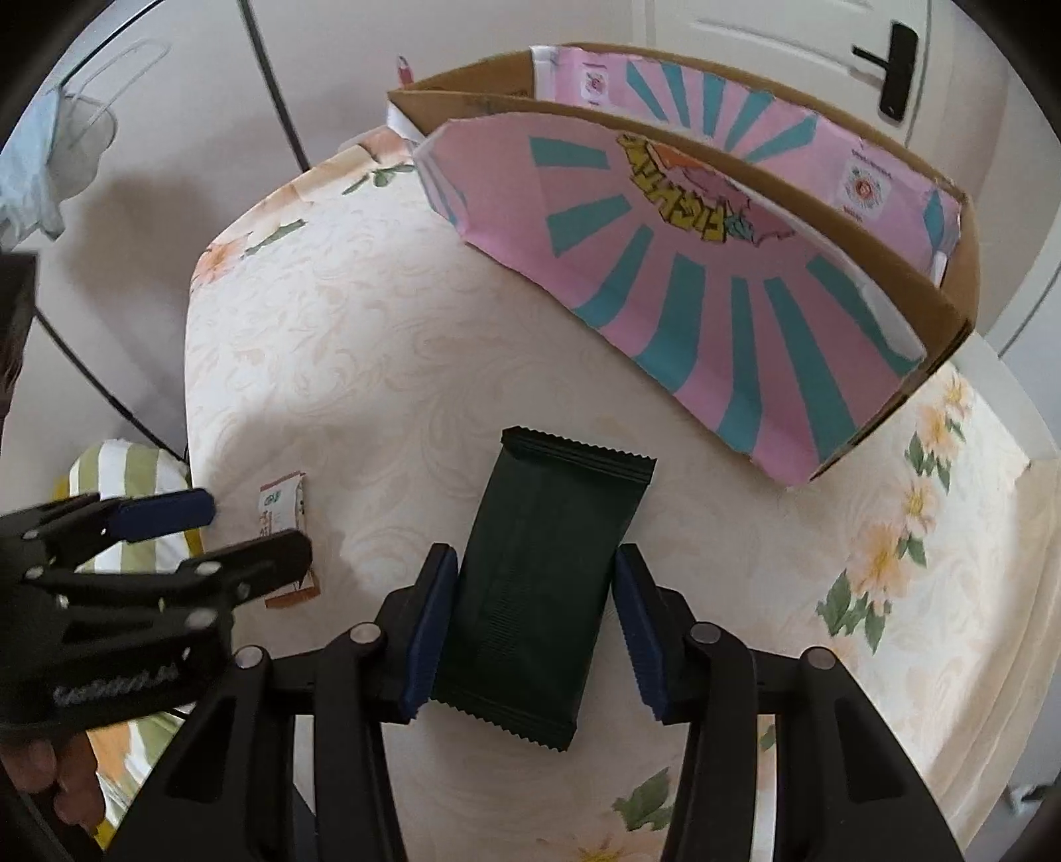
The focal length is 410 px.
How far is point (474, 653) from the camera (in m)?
0.105
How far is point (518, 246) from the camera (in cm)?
18.9
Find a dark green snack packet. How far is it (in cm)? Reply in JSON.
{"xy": [551, 591], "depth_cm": 10.9}
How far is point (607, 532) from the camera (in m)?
0.117
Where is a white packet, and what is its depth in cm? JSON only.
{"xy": [282, 511], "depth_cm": 14.6}
